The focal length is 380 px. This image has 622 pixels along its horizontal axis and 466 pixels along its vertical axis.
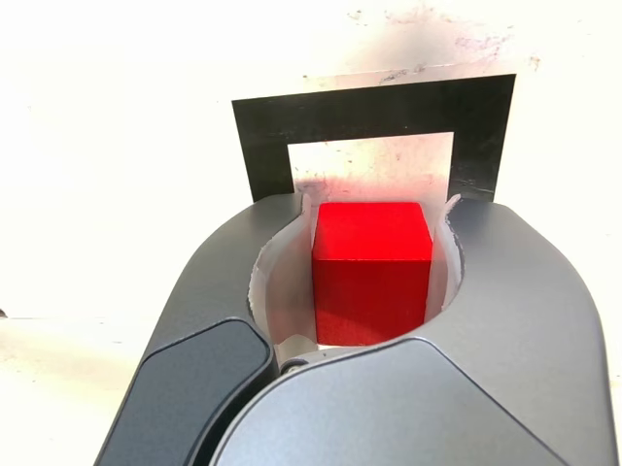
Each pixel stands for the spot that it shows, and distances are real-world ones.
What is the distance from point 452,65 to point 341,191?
0.06 meters

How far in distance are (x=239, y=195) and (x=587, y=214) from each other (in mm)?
142

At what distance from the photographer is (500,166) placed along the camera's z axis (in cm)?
14.3

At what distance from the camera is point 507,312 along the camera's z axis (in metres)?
0.07

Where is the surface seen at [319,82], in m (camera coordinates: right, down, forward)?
(0.004, -0.053, 0.131)

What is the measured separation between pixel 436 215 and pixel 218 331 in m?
0.11

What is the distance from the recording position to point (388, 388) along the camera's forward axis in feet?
0.18

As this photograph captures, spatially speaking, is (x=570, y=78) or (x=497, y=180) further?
(x=497, y=180)

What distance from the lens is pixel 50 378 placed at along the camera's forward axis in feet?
0.82

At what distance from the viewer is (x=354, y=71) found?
0.421 ft

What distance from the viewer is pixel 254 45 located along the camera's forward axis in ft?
0.41

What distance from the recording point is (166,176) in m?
0.16

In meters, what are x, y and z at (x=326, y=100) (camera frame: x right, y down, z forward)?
(0.006, -0.047, 0.135)

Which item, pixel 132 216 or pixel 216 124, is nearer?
pixel 216 124

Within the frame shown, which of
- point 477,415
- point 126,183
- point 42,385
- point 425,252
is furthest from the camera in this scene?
point 42,385

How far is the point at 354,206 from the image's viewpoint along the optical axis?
0.15 m

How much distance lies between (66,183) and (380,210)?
134 mm

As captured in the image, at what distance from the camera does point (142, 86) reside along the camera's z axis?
13.7 cm

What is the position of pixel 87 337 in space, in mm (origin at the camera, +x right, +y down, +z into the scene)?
(-130, 61, 222)

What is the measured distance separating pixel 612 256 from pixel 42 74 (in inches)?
9.43

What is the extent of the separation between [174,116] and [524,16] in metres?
0.12

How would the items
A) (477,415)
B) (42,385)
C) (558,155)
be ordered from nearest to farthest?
(477,415) → (558,155) → (42,385)

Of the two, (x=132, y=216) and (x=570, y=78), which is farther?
(x=132, y=216)
